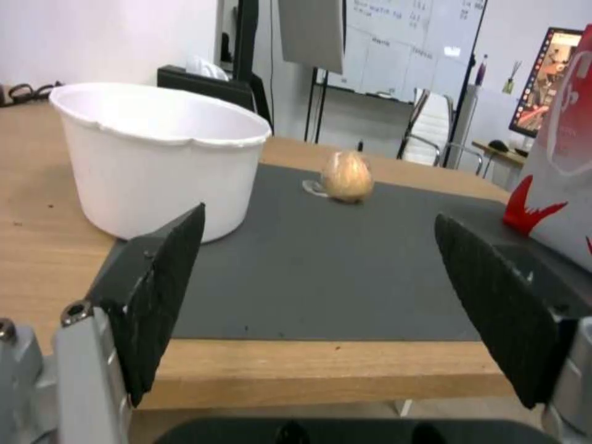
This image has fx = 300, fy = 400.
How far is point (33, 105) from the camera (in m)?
0.583
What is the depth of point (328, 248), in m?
0.377
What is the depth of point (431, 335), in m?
0.291
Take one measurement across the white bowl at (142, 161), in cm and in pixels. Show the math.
True size ≈ 17.7 cm
Edge pixels: (70, 159), (256, 165)
Apparent size = √((256 − 70)² + (165 − 159)²) = 186 px
